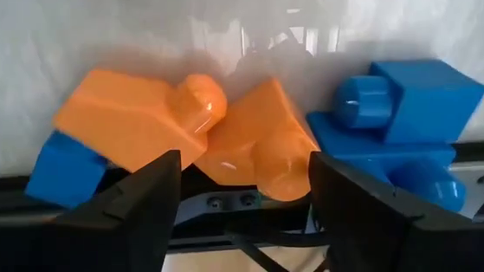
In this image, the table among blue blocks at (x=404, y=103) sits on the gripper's right.
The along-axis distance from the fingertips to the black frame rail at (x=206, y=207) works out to 4.3 centimetres.
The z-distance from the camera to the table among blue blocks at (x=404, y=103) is 12.6 centimetres.
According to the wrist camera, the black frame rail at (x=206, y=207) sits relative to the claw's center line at 5.6 centimetres down.
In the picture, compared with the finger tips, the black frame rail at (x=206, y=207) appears lower.
